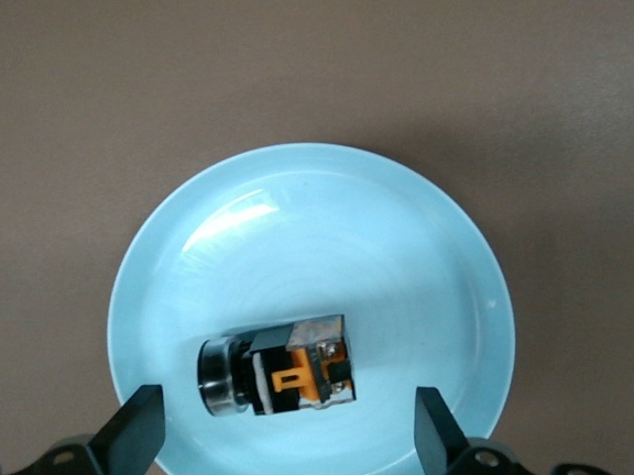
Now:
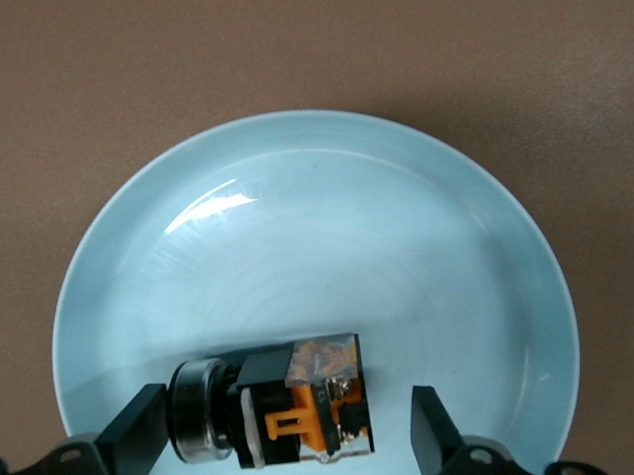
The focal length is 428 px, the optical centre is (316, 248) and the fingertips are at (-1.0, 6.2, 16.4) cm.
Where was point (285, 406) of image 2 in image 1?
[287, 366]
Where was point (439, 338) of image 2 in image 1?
[409, 316]
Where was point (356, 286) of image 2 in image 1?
[341, 276]
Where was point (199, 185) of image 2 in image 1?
[216, 202]
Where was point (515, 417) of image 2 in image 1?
[472, 377]
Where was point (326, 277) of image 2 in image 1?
[318, 270]
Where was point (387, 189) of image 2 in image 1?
[363, 201]
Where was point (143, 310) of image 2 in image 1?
[175, 301]
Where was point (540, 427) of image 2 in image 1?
[490, 383]
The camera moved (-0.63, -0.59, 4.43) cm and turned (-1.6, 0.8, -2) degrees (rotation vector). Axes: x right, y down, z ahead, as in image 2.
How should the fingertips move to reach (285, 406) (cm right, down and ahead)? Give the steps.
In image 1: (287, 366)
Lens distortion: small
Corrected for the turn = (287, 366) rotated by (1.6, -0.8, 2) degrees = (277, 352)
Disparity in y = 352 - 406 = -54 px
Pixels from centre = 352 - 248 = 104 px
Depth = (focal length * move down - pixels from centre * move ahead) / disparity = (428 * (-0.59) - 104 * 4.43) / (-54) = (-252.52 - 460.72) / (-54) = -713.24 / (-54) = 13.2 cm
Right of the camera = (x - centre x) * depth / focal length = (285 - 316) * 13.2 / 428 = -1.0 cm
Down from the camera = (y - centre y) * depth / focal length = (406 - 248) * 13.2 / 428 = 4.9 cm
From the fingertips = (right, down, depth) - fingertips = (-1.0, 4.9, 13.2) - (-1.0, 6.2, 16.4) = (0.0, -1.3, -3.2) cm
Would the fingertips close on that exact spot? maybe
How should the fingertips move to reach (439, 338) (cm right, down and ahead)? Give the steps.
In image 1: (409, 316)
Lens distortion: small
Corrected for the turn = (409, 316) rotated by (1.6, -0.8, 2) degrees = (400, 307)
Disparity in x = 400 - 439 = -39 px
Pixels from centre = 400 - 316 = 84 px
Depth = (focal length * move right - pixels from centre * move ahead) / disparity = (428 * (-0.63) - 84 * 4.43) / (-39) = (-269.64 - 372.12) / (-39) = -641.76 / (-39) = 16.5 cm
Right of the camera = (x - centre x) * depth / focal length = (439 - 316) * 16.5 / 428 = 4.7 cm
Down from the camera = (y - centre y) * depth / focal length = (338 - 248) * 16.5 / 428 = 3.5 cm
From the fingertips = (right, down, depth) - fingertips = (4.7, 3.5, 16.5) - (-1.0, 6.2, 16.4) = (5.7, -2.7, 0.1) cm
Would the fingertips close on that exact spot? no
